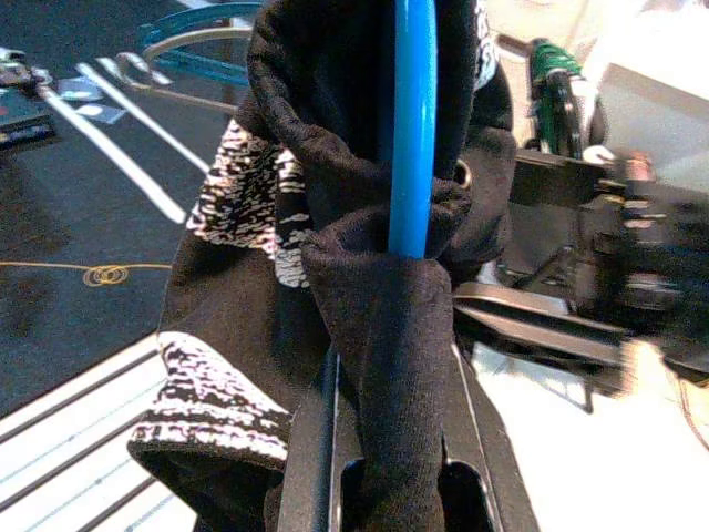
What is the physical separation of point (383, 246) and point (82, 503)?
91.9 centimetres

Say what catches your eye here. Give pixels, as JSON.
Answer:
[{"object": "blue hanger bar", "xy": [412, 123]}]

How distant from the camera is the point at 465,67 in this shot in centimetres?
8.2

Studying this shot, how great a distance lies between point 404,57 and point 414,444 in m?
0.056

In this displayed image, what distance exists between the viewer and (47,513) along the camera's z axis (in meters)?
0.737

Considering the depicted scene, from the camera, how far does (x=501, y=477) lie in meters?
0.062

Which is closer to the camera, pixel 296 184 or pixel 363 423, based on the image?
pixel 363 423

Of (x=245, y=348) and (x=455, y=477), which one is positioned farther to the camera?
(x=245, y=348)

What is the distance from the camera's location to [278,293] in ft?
0.416

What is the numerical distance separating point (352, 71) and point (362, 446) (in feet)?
0.232

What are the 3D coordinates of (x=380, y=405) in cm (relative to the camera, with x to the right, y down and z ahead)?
(0.3, 2.0, 6.4)

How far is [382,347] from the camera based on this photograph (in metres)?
0.065

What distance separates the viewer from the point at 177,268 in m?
0.162

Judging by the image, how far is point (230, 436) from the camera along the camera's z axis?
99mm

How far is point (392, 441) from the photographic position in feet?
0.203

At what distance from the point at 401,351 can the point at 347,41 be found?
0.206 feet

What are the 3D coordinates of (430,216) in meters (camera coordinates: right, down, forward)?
(0.012, -0.008, 0.076)

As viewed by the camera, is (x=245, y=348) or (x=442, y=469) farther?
(x=245, y=348)
